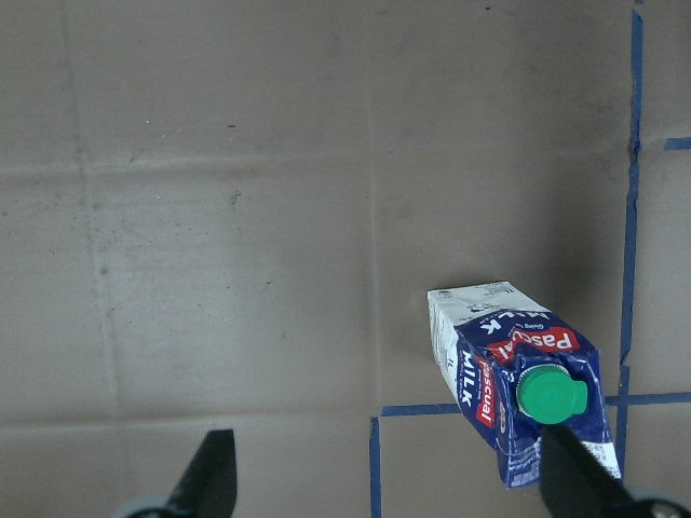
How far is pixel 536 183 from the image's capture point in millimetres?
444

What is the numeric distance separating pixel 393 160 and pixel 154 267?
0.235m

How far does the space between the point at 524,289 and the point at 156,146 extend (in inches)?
13.90

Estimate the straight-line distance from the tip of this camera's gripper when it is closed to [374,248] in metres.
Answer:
0.300

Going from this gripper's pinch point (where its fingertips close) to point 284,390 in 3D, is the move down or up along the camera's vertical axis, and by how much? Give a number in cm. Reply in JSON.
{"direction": "down", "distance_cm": 6.4}

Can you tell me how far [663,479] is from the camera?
1.611 feet

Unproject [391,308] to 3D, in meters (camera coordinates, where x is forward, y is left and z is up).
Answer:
(0.461, -0.041, -0.044)

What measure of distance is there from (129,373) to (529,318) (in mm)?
360

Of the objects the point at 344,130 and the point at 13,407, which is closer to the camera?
the point at 344,130

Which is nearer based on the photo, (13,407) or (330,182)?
(330,182)

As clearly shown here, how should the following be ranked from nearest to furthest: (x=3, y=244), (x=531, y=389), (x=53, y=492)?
(x=531, y=389) → (x=3, y=244) → (x=53, y=492)

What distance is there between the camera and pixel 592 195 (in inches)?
17.53

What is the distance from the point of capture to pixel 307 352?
468mm

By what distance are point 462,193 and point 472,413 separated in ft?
0.649

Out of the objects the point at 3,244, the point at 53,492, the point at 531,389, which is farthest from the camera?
the point at 53,492

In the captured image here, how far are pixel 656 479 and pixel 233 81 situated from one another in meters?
0.550

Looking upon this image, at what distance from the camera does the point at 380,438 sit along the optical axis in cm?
48.2

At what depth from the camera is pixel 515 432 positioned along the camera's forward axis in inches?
10.90

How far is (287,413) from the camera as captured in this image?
1.566 ft

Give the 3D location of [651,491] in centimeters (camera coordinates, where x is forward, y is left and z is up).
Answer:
(49.2, -30.1, -22.8)

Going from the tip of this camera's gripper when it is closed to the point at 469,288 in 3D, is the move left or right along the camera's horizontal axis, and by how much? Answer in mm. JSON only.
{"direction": "right", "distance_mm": 98}

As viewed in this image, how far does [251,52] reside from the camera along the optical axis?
42.5 cm

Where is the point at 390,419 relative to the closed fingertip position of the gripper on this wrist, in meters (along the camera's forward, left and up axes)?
(0.318, -0.029, -0.094)

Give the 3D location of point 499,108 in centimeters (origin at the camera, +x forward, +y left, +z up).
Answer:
(43.3, -13.2, 13.2)

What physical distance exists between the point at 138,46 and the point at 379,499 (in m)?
0.470

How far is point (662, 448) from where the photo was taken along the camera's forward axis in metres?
0.485

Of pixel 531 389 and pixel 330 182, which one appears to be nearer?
pixel 531 389
